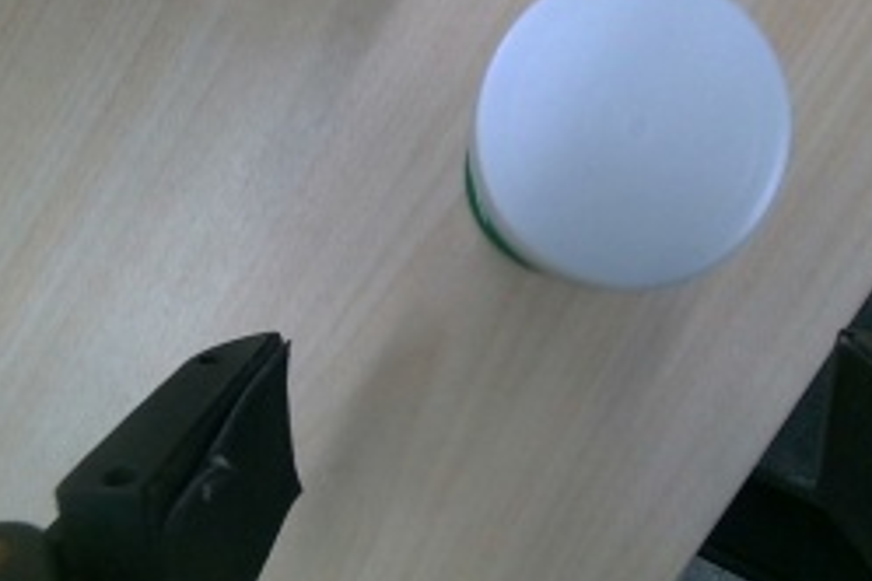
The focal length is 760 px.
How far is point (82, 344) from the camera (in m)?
0.15
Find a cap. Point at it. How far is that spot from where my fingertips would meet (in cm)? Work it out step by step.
Where the fingertips would meet: at (552, 372), depth ≈ 11.2 cm
Cap: at (635, 120), depth ≈ 8.9 cm
Ahead = object depth - fingertip depth = 8.9 - 11.2 = -2.3 cm
Right of the fingertips ≈ 0.8 cm
Down from the fingertips ≈ -3.1 cm
Straight-line distance = √(ahead² + right² + down²) = √((-2.3)² + 0.8² + (-3.1)²) = 3.9 cm
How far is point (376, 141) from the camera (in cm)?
14.6
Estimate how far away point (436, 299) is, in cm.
15.0
